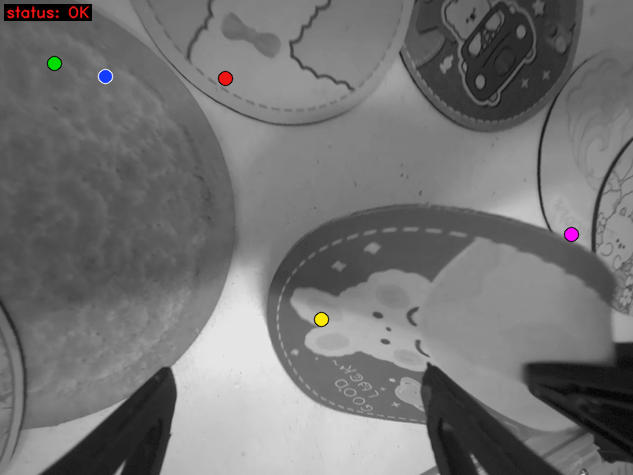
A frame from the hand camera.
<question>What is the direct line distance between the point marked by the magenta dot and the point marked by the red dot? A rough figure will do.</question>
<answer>31 centimetres</answer>
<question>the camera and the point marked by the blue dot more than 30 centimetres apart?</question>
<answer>No</answer>
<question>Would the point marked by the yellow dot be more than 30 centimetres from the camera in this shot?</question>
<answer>No</answer>
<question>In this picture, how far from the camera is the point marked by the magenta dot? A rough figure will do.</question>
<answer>26 centimetres</answer>
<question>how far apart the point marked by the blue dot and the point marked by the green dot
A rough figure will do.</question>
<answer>2 centimetres</answer>
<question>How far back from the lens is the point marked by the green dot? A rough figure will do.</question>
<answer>12 centimetres</answer>
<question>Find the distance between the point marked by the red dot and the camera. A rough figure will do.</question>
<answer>15 centimetres</answer>
